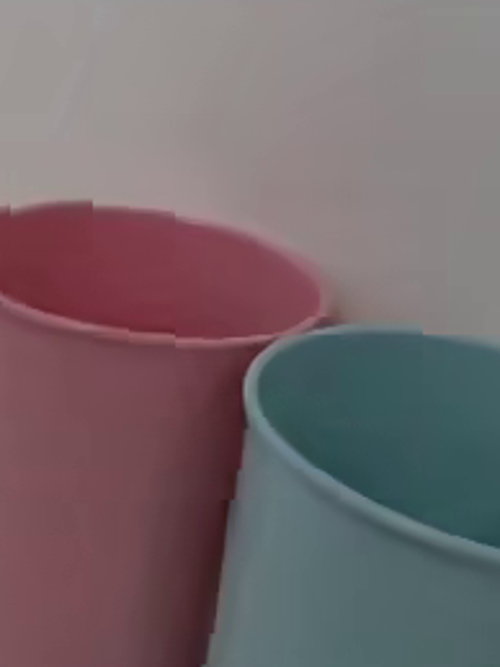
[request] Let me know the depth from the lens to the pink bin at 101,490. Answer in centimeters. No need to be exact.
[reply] 39 centimeters
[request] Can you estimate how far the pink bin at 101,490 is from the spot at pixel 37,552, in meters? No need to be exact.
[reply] 0.04 meters
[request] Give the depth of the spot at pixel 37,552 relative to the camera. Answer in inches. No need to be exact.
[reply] 16 inches
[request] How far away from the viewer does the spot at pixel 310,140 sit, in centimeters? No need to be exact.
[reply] 46 centimeters
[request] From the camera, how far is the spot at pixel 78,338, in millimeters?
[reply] 359 millimeters
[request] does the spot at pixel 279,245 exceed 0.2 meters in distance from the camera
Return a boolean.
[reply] True
